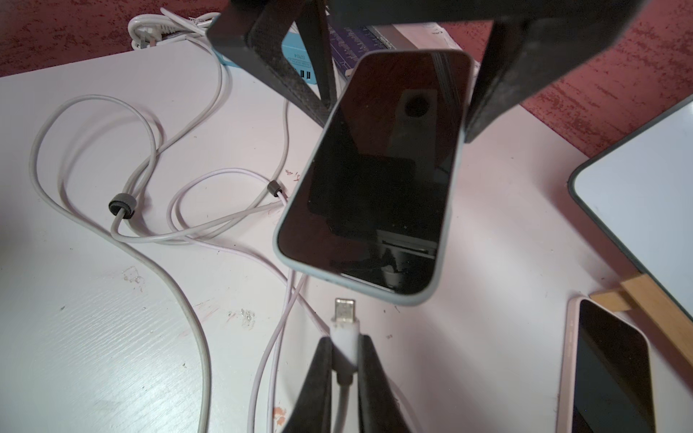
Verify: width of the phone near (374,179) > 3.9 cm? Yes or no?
Yes
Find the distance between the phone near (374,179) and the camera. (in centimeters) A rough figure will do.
About 11 cm
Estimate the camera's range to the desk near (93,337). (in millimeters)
About 195 mm
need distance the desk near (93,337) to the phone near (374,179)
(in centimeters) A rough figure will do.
About 25 cm
